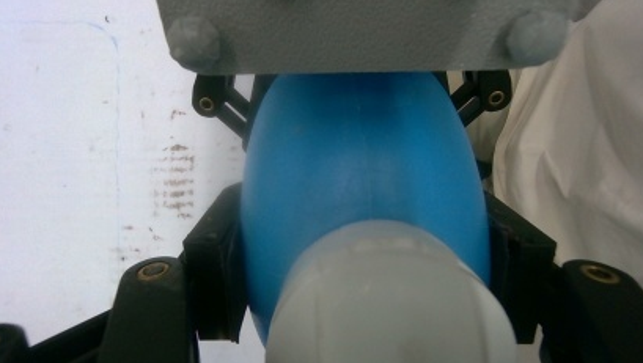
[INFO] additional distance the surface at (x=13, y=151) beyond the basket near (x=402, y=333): Basket not found.
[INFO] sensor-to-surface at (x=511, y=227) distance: 8 centimeters.
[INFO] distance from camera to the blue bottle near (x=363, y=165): 7 centimeters.
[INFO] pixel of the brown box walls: Brown box walls not found.
